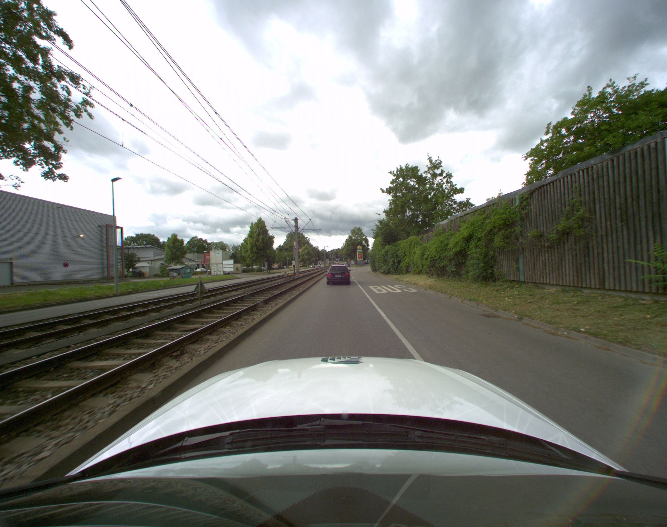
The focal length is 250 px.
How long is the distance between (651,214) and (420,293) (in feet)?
25.7

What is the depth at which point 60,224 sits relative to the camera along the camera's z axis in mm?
28948

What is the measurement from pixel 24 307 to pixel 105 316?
343 inches

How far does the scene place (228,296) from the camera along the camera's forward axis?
482 inches

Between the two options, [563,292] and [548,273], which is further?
[548,273]

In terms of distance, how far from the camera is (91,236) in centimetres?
3265

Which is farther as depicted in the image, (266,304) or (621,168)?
(266,304)

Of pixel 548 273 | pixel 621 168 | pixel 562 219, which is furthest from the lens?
pixel 548 273

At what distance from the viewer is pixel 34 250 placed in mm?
26295

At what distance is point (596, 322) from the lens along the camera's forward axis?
4914 mm

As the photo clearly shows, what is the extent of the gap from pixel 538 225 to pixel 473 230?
284 cm

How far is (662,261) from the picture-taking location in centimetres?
486

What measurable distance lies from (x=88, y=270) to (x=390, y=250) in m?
38.2

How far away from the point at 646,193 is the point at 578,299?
2.54 metres

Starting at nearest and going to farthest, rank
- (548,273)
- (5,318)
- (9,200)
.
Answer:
(548,273) → (5,318) → (9,200)

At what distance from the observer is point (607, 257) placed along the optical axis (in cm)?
589

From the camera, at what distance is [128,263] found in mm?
57151

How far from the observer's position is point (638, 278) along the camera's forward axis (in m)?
5.26

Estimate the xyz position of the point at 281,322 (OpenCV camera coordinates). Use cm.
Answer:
(-152, 159, 669)

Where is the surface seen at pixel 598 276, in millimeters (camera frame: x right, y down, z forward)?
(6386, 347, 6111)

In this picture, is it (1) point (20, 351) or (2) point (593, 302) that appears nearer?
(1) point (20, 351)

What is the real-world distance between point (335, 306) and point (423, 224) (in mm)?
21179

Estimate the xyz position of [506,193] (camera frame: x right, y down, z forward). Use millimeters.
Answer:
(6500, -2601, 9662)
